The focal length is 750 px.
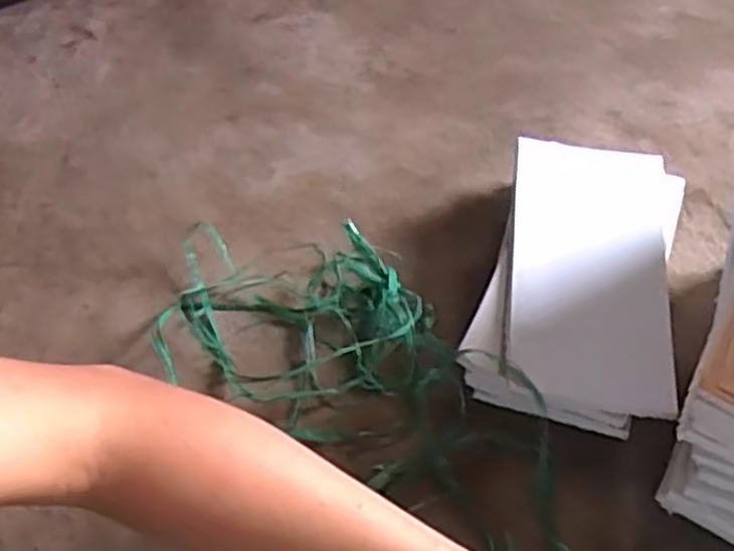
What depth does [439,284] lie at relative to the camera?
2.426 ft

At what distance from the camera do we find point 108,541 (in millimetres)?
594

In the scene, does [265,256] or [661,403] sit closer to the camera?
[661,403]

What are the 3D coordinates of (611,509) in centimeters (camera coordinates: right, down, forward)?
(20.1, 19.2, 61.9)

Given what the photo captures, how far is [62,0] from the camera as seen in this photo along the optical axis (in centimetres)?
104.0

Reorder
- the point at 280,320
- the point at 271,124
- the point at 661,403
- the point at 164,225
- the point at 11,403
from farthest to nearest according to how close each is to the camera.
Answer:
the point at 271,124
the point at 164,225
the point at 280,320
the point at 661,403
the point at 11,403

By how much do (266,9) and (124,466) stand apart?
857mm

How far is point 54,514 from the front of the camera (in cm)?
61.4

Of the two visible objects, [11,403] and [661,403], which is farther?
[661,403]

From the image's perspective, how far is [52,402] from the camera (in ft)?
0.90

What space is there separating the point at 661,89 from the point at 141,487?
84.6cm

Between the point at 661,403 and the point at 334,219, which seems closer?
the point at 661,403

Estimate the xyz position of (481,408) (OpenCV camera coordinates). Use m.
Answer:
(0.098, 0.114, 0.644)

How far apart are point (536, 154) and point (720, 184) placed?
24.6 centimetres

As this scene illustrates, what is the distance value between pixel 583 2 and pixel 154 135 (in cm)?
61.7

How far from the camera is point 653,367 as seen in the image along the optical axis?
60.1 centimetres

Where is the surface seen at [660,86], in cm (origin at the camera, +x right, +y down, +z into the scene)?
(36.3, -23.4, 93.3)

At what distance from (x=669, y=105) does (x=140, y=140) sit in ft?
2.08

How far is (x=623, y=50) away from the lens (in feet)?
3.17

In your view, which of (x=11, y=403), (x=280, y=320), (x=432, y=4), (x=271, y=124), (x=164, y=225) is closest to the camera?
(x=11, y=403)

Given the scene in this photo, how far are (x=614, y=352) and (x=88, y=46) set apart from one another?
0.77 meters

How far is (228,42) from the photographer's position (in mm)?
978

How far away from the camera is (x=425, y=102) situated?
36.28 inches
